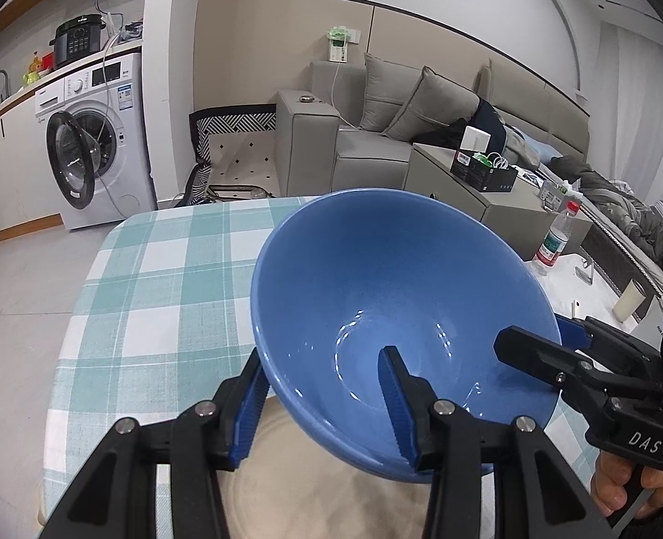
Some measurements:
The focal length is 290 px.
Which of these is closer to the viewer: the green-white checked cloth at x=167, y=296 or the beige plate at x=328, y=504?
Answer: It's the beige plate.
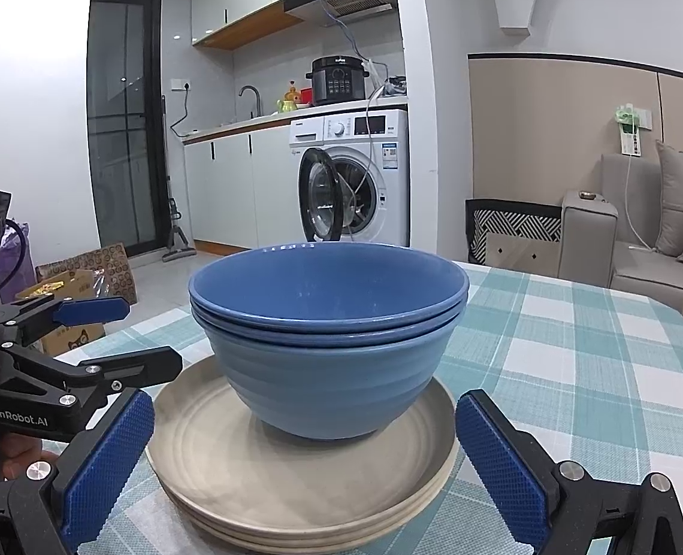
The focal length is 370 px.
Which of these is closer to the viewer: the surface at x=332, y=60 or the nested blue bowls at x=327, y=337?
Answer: It's the nested blue bowls at x=327, y=337.
